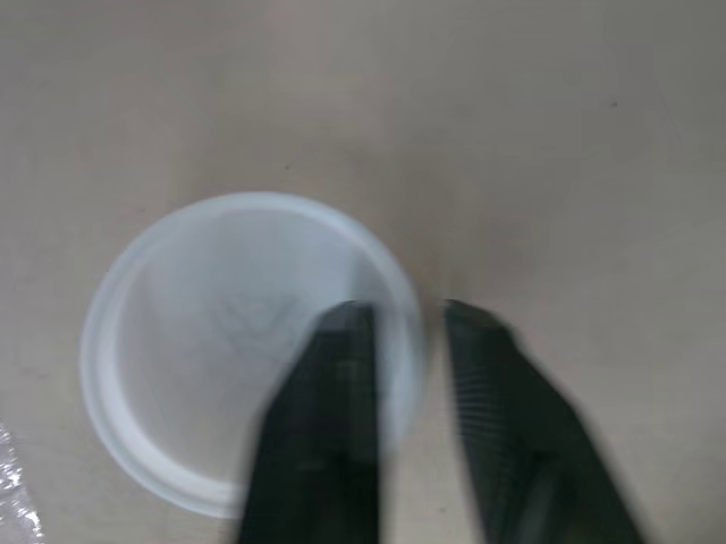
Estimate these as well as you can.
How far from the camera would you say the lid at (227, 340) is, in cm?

9.6

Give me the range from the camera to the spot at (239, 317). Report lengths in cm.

9.6

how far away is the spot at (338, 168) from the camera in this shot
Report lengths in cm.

9.4

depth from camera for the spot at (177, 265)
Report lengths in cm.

9.1

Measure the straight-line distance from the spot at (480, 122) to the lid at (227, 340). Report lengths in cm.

7.1

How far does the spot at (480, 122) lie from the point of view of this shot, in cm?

9.3

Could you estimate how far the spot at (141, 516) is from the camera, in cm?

9.5

